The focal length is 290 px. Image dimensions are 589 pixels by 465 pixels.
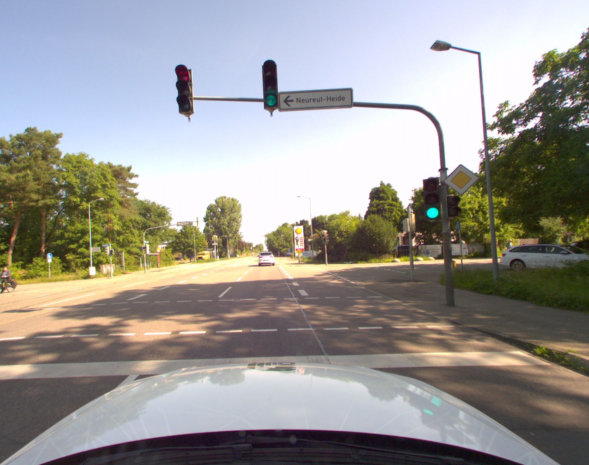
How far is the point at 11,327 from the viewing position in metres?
6.24

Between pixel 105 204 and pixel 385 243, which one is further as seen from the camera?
pixel 105 204

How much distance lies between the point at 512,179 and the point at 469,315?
1557cm

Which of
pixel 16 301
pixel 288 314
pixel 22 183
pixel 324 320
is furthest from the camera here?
pixel 22 183

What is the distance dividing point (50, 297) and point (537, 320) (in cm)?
1765

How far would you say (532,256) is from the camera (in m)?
16.5

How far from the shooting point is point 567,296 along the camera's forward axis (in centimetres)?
779

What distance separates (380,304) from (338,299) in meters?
1.46

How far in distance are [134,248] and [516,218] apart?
42.9 m

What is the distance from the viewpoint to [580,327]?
585 centimetres

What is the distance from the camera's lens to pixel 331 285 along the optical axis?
13.1 m

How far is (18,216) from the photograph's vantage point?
38.1 metres

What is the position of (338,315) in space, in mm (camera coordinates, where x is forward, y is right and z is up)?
(7206, 1041, -1995)

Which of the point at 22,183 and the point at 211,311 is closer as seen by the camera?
the point at 211,311

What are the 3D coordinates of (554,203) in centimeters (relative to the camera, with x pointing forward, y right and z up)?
(1509, 1200, 129)

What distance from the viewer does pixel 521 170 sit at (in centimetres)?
1861

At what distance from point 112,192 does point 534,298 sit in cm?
4104

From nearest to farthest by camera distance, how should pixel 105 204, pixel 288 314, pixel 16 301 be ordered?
pixel 288 314 → pixel 16 301 → pixel 105 204

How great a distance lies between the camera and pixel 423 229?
117 feet

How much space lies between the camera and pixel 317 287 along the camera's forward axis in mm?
12616

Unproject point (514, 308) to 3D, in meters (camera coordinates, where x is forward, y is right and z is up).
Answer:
(7.82, 5.43, -1.91)

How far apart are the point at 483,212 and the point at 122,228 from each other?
44.2 m
